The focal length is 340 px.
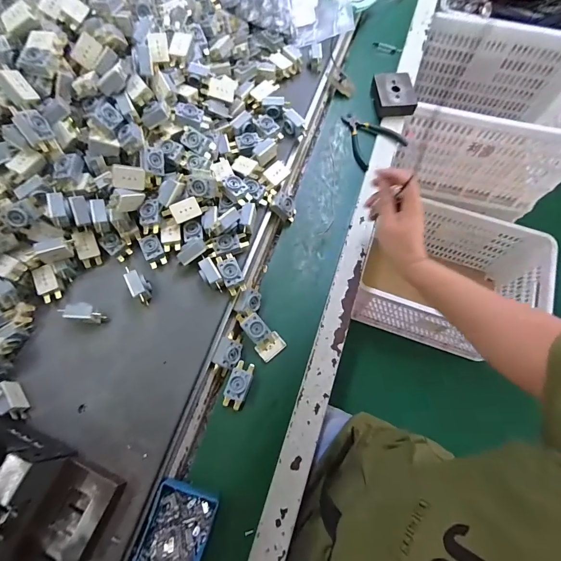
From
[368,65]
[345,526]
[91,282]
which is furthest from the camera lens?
[368,65]

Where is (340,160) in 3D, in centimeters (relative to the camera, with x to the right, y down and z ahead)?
(10.4, -20.8, 58.6)

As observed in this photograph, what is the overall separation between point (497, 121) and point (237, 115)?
0.644 meters

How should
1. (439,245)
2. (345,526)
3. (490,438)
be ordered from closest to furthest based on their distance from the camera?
(345,526), (490,438), (439,245)

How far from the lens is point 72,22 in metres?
0.483

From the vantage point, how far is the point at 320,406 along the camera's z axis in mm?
440

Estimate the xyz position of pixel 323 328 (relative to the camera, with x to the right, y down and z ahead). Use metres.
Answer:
(0.061, 0.069, 0.477)

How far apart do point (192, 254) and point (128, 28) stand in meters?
0.357

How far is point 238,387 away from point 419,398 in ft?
2.896

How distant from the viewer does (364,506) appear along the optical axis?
38.6cm

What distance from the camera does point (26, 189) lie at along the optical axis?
0.439 meters

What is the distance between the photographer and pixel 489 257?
1.165 meters

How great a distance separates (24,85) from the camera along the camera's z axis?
428 mm

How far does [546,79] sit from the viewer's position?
0.943m

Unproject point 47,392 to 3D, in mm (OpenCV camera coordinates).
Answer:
(-290, 140, 419)

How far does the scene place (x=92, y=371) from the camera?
1.404ft

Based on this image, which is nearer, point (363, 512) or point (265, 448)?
point (363, 512)

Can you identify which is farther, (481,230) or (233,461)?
(481,230)

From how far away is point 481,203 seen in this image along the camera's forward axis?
1035 millimetres

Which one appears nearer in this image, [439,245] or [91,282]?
[91,282]

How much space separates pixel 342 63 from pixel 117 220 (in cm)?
53.0

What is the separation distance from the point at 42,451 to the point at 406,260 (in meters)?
0.470

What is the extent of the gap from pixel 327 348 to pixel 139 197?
331 mm
